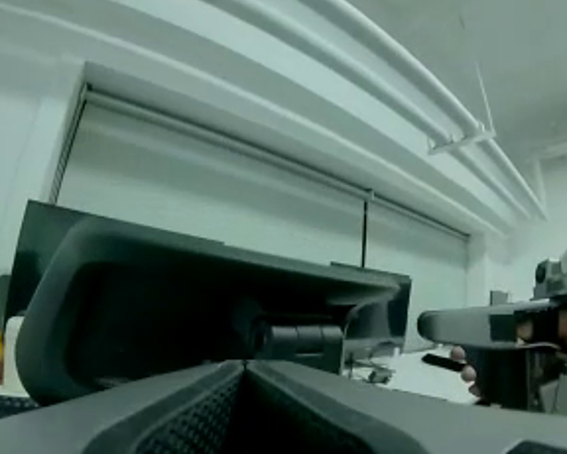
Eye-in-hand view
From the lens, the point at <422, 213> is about 2.4 metres away.
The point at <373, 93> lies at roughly 1.3 metres from the camera.
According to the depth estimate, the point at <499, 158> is 1.8 metres from the camera.
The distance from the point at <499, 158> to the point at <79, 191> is 2.4 metres.
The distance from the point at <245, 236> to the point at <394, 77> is 1.5 metres.
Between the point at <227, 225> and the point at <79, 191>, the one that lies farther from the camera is the point at <227, 225>.
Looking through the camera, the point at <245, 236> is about 1.4 metres away.
